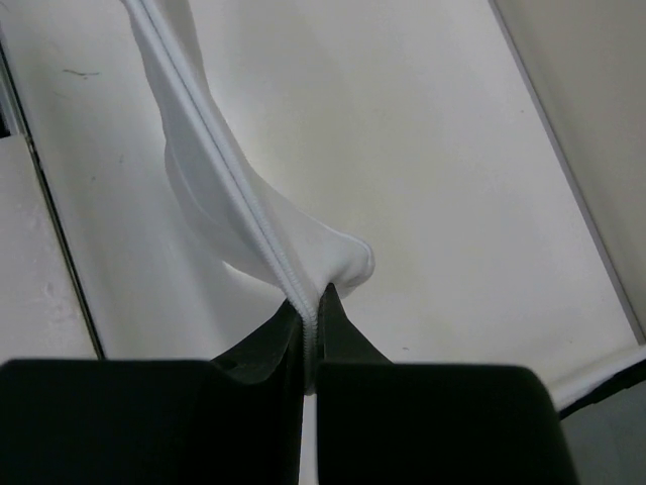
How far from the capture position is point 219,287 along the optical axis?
490mm

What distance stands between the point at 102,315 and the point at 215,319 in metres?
0.13

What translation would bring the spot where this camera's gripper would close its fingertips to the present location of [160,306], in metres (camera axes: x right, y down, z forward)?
(-0.199, 0.061, 0.323)

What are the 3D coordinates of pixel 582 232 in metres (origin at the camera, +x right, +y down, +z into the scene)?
(0.394, -0.011, 0.616)

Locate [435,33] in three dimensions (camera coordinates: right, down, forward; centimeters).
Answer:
(16.2, -32.3, 61.7)

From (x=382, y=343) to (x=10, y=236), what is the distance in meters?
0.46

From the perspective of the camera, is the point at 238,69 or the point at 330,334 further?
the point at 238,69

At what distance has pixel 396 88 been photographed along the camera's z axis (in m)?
0.59

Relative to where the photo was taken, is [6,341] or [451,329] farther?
[451,329]

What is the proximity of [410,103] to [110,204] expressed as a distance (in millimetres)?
431

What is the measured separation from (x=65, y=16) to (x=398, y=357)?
24.27 inches

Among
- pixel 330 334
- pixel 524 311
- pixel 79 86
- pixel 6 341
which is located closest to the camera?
pixel 330 334

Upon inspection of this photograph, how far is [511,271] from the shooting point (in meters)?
0.58

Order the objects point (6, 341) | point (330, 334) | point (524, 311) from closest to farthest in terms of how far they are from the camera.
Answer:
point (330, 334)
point (6, 341)
point (524, 311)

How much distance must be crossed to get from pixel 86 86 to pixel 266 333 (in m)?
0.54

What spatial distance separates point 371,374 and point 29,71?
62.8cm

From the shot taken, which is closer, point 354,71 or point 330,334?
point 330,334

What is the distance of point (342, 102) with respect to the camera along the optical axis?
0.56 m

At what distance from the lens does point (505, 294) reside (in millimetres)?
570

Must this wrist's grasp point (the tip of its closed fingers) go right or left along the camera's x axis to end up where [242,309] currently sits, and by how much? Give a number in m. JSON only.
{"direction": "left", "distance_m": 0.105}

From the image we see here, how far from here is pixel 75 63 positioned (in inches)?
19.57

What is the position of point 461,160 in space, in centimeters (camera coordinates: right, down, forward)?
(19.4, -11.9, 59.0)

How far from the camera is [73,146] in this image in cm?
48.1

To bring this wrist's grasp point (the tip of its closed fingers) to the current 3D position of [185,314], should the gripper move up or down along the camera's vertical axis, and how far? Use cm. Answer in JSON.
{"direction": "down", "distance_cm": 7.1}

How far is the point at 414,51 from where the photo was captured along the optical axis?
0.60 metres

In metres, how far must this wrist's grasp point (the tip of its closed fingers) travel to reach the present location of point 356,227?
0.39

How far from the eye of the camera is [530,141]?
2.040 ft
